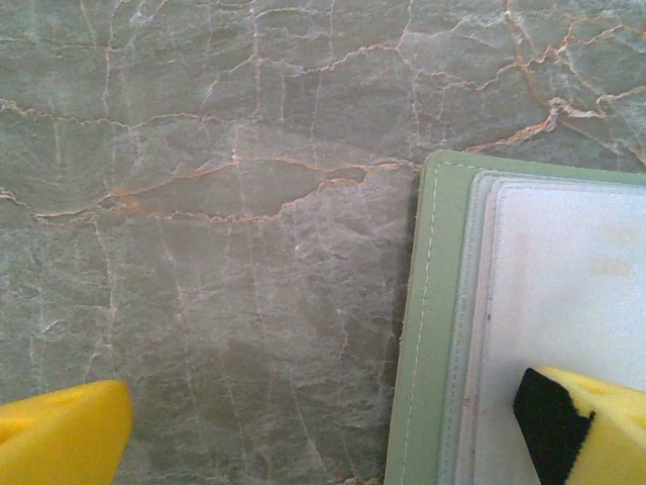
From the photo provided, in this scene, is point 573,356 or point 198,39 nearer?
point 573,356

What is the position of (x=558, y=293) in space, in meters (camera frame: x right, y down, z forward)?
(0.059, 0.012, 0.097)

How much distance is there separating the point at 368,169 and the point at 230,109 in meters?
0.044

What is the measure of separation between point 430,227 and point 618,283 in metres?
0.047

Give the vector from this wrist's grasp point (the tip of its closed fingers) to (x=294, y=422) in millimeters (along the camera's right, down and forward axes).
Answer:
(-8, 13, 12)

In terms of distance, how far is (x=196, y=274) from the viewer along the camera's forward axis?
11.1 centimetres

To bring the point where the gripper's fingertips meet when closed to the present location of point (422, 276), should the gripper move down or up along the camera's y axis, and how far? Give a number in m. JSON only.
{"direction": "up", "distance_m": 0.026}

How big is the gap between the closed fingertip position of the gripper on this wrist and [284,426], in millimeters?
21

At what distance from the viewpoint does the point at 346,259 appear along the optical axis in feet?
0.354

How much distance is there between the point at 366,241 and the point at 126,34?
0.096m

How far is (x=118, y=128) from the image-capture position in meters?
0.117

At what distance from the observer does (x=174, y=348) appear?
0.362 ft

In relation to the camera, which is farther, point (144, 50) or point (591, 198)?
point (144, 50)

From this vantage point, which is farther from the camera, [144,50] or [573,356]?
[144,50]

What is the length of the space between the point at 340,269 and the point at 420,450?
0.051m

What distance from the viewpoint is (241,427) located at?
107 mm

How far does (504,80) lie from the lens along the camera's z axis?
0.108 m

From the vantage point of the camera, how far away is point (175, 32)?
11.8 cm

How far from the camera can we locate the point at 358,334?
10.6 centimetres

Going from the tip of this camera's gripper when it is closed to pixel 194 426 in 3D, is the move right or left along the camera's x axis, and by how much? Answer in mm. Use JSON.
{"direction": "left", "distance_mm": 35}

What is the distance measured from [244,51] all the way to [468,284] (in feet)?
0.298

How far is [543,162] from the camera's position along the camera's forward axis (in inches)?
4.15

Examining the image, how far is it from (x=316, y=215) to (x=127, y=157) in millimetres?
59

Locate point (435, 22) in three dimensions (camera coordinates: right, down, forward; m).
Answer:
(0.033, -0.062, 0.111)

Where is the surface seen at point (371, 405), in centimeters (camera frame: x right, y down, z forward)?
(1.4, 4.3, 10.4)
